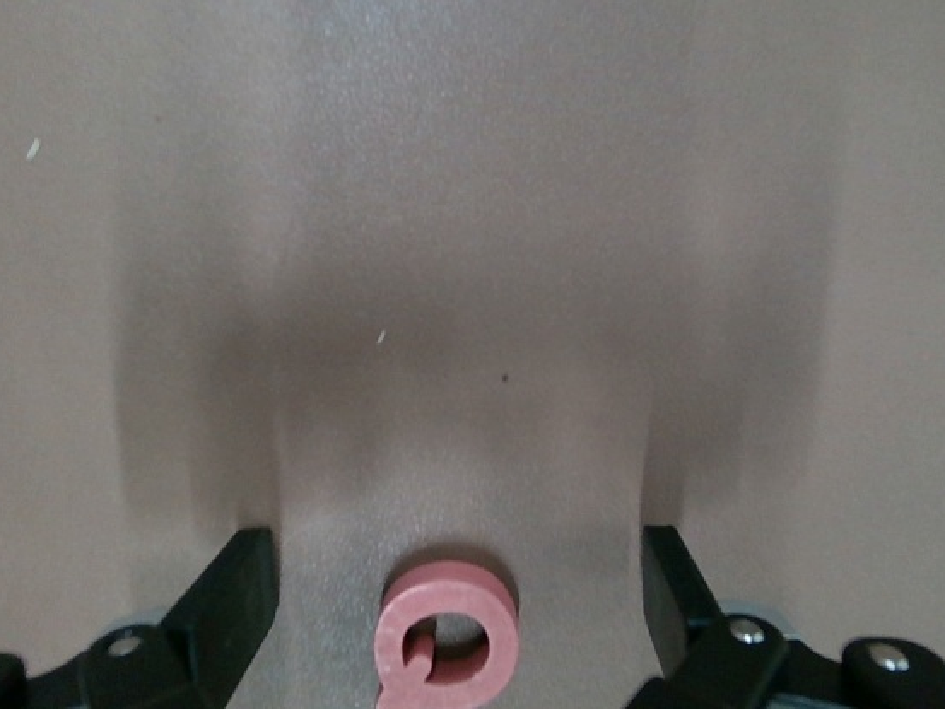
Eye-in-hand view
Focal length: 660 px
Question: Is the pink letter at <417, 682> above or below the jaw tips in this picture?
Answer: below

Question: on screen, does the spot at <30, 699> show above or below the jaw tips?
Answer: below

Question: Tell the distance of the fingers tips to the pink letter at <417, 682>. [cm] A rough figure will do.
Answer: 3 cm

